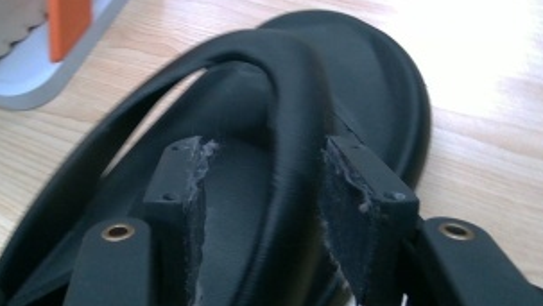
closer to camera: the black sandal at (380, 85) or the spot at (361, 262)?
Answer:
The spot at (361, 262), by the look of it.
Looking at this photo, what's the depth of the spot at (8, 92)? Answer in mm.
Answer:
It's roughly 204 millimetres from the lens.
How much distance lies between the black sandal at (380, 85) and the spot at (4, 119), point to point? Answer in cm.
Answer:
That's roughly 20.7 centimetres.
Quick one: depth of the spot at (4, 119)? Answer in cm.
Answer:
20.8 centimetres from the camera.
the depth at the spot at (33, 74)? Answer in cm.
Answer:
Approximately 21.1 centimetres.
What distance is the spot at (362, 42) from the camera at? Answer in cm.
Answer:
21.6 centimetres or so.
